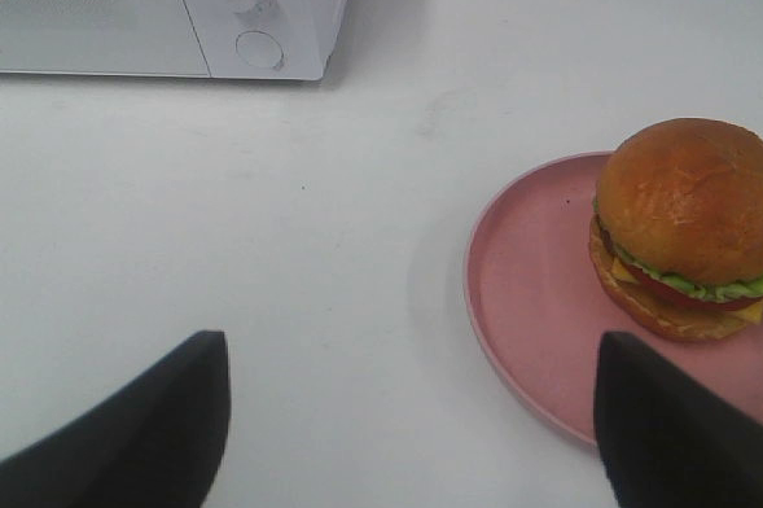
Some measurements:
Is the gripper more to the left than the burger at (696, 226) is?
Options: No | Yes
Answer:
Yes
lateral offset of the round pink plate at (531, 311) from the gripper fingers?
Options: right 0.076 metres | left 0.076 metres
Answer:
right 0.076 metres
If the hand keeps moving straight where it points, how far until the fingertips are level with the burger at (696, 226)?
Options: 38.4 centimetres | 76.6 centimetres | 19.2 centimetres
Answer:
19.2 centimetres
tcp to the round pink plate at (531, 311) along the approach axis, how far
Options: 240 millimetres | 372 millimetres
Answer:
240 millimetres
